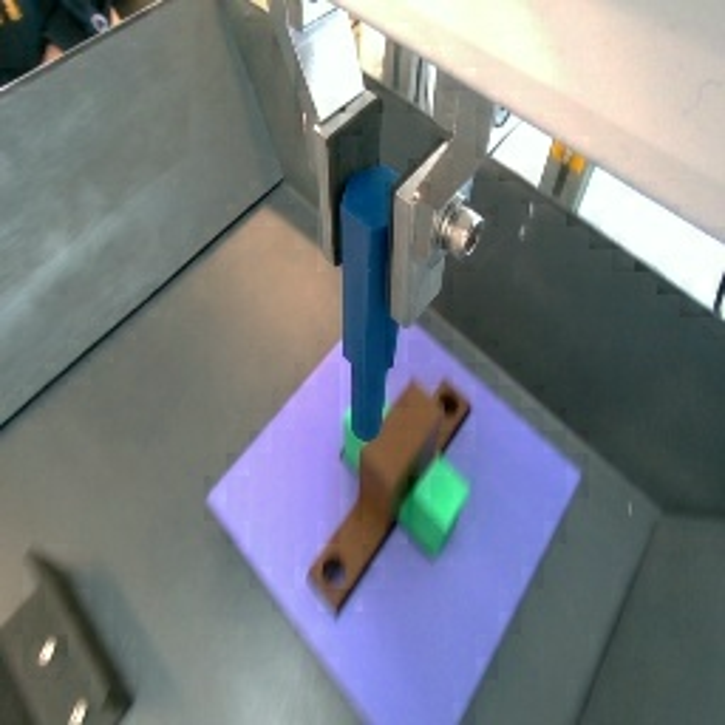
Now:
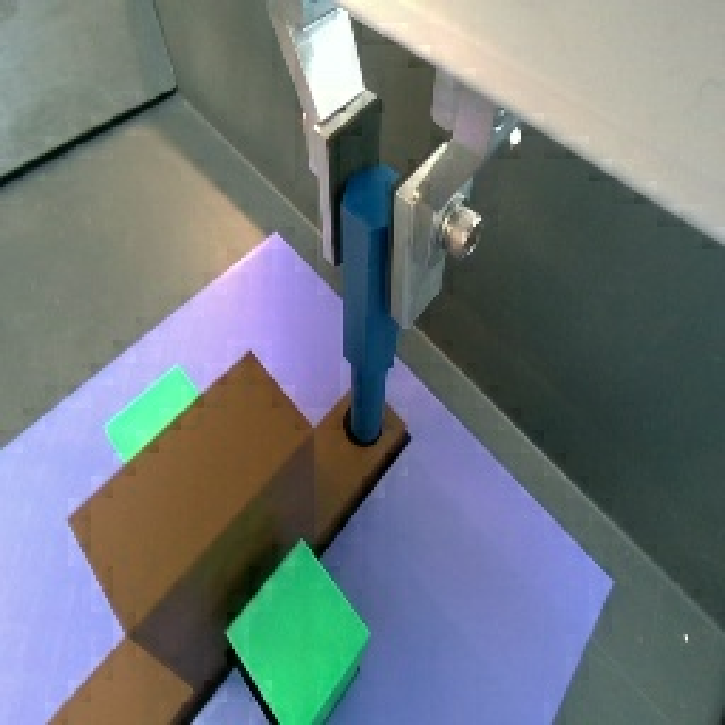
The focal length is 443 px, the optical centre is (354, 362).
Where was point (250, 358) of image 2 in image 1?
[412, 382]
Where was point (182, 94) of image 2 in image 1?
[288, 182]
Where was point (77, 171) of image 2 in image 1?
[231, 251]
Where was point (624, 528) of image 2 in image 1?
[596, 450]
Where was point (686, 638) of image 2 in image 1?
[630, 507]
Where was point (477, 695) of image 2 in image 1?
[514, 528]
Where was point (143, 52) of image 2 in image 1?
[261, 159]
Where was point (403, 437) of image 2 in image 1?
[467, 408]
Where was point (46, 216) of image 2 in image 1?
[220, 287]
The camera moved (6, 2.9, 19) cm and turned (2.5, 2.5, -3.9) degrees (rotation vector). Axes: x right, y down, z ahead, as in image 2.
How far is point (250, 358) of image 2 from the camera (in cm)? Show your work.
Same point in image 1: (412, 382)
Lens distortion: small
Corrected for the turn = (412, 382) rotated by (-2.5, -2.5, 3.9) degrees = (390, 405)
Shift in x = 390 - 250 = 140 px
Pixels from centre = 390 - 354 = 36 px
Depth = (focal length · move right - pixels from centre · move ahead) / shift = (443 · 6 - 36 · 19) / 140 = (2658 - 684) / 140 = 1974 / 140 = 14.1 cm
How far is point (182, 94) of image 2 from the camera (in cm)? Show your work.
Same point in image 1: (288, 182)
Lens distortion: small, but non-square pixels can throw off triangulation
Depth by eye ≈ 42.9 cm
